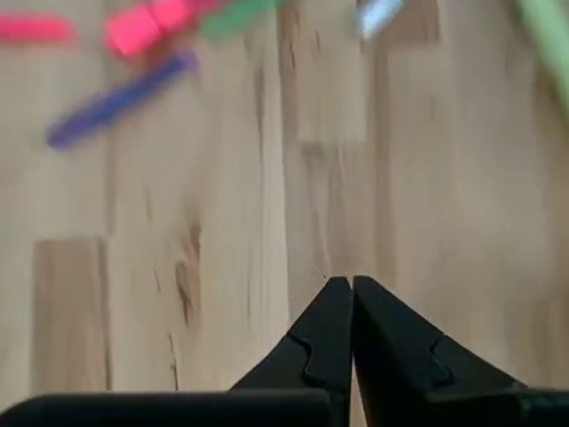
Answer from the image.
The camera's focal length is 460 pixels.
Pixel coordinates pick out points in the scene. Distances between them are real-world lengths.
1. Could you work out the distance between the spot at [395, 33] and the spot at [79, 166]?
It comes to 18.3 centimeters.
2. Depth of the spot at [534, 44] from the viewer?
Depth: 23.3 centimeters.
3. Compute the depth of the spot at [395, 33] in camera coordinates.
I'd say 24.2 centimeters.
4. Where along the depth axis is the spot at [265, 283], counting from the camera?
Somewhere near 22.8 centimeters.
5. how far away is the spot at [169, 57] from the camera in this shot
Maybe 25.2 centimeters.
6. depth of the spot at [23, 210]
Close to 24.7 centimeters.
